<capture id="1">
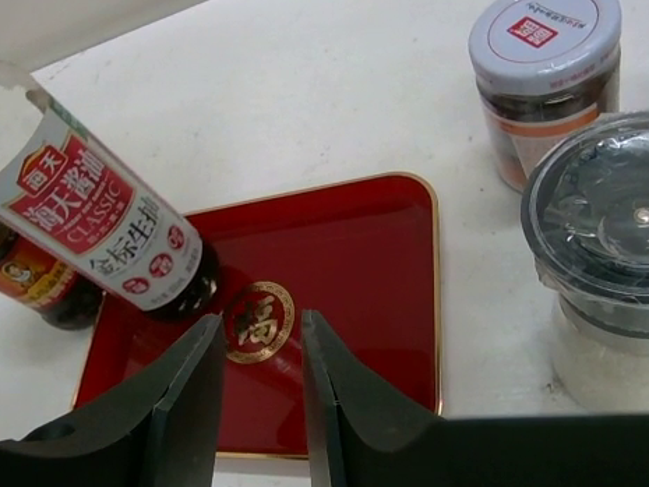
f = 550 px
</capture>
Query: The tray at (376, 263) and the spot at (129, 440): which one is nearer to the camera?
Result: the spot at (129, 440)
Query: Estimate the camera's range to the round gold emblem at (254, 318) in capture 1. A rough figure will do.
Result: approx. 34 cm
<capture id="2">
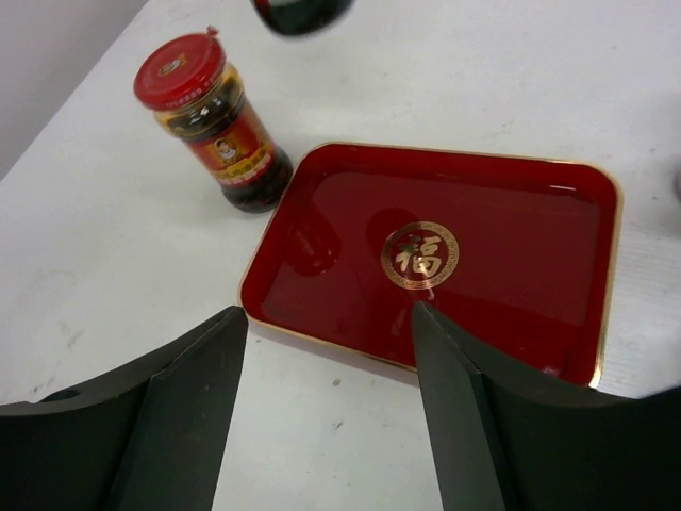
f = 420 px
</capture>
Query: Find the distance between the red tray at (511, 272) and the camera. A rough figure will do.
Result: approx. 28 cm
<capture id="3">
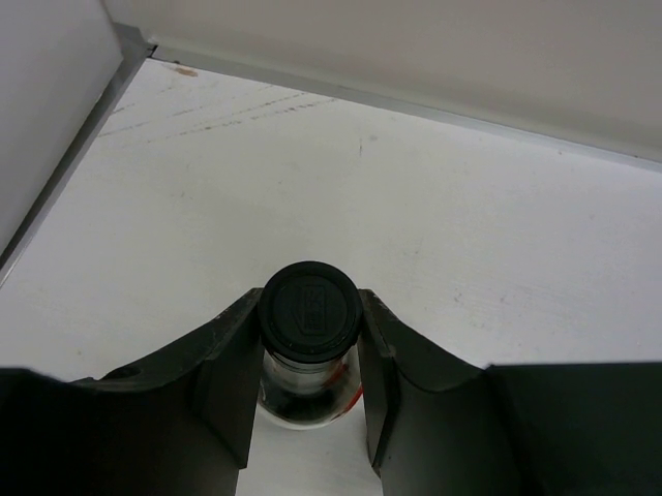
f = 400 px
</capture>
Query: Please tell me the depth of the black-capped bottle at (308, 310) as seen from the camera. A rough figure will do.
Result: approx. 12 cm
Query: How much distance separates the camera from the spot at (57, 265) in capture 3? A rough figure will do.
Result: approx. 39 cm
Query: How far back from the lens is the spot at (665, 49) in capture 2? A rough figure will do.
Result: approx. 33 cm
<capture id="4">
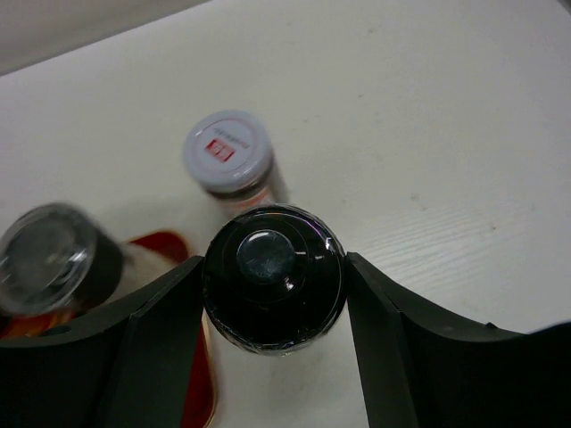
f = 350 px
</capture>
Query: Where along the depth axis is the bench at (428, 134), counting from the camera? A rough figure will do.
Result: approx. 33 cm
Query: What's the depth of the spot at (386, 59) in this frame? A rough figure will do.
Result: approx. 37 cm
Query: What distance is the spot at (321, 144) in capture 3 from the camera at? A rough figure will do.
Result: approx. 45 cm
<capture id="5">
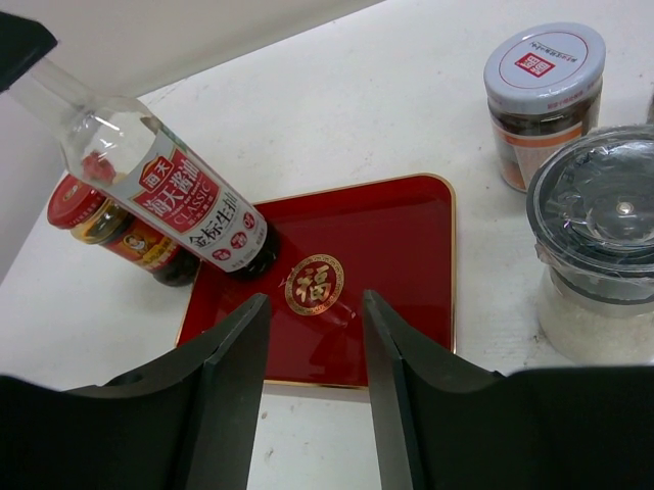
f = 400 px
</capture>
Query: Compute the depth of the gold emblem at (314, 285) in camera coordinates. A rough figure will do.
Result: approx. 34 cm
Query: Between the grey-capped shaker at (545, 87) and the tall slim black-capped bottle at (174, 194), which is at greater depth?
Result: the tall slim black-capped bottle
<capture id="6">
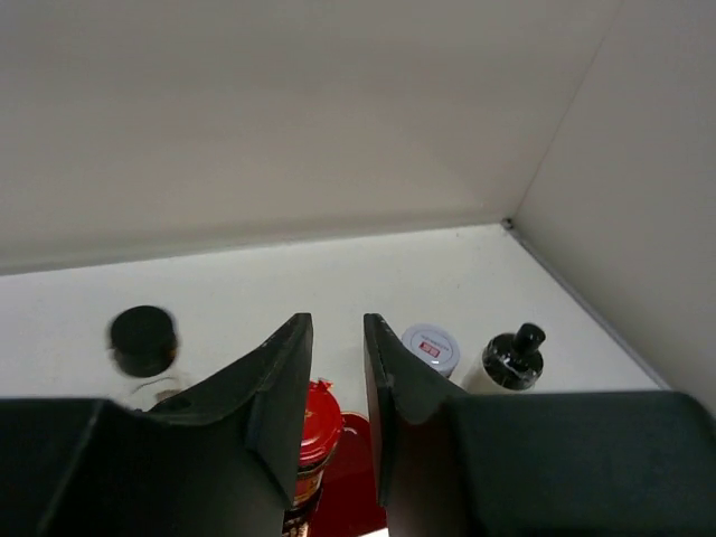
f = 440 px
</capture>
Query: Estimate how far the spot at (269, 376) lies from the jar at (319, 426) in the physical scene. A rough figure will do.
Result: approx. 24 cm
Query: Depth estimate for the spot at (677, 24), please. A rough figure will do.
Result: approx. 57 cm
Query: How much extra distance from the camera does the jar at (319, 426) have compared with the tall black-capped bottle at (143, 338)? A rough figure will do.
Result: approx. 11 cm
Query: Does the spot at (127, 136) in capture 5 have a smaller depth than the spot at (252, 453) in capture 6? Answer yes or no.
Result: no
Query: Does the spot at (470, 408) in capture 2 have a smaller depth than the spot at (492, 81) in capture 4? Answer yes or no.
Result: yes
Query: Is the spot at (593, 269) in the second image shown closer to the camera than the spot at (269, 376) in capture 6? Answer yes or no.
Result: no
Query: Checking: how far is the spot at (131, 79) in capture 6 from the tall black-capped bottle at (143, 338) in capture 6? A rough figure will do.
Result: approx. 38 cm
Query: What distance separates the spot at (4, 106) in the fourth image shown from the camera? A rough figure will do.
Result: approx. 43 cm
